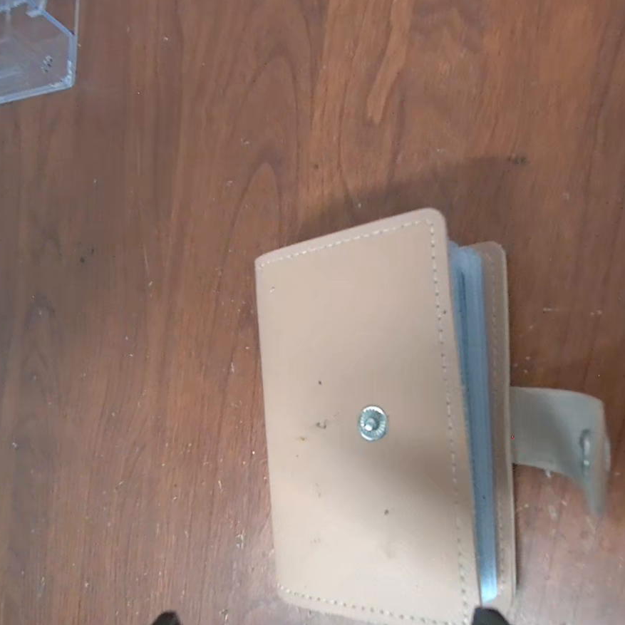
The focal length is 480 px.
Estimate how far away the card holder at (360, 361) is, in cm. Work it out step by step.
Real size: about 9.7 cm
Opposite edges: (266, 435), (604, 412)
Apparent size = sqrt((604 - 266)^2 + (435 - 412)^2) = 339 px
Distance = focal length * real size / apparent size = 480 * 9.7 / 339 = 13.7 cm
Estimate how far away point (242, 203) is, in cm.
19.0
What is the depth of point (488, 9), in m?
0.144
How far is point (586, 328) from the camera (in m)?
0.135
